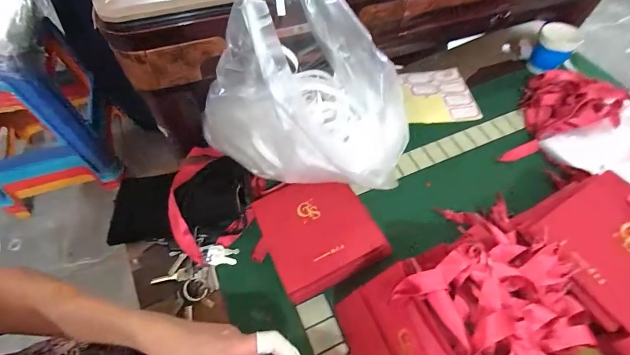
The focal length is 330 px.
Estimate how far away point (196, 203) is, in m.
0.475
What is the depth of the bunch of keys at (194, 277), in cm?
45.9
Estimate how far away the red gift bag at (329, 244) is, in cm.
47.2
